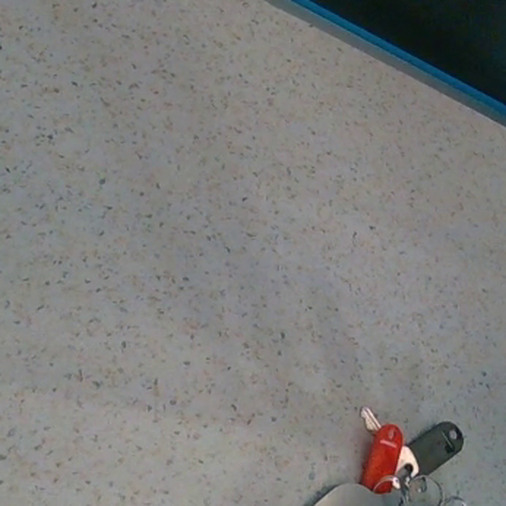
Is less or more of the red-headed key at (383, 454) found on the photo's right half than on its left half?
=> more
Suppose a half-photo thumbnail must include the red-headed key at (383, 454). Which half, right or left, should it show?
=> right
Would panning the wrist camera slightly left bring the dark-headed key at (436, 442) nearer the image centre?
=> no
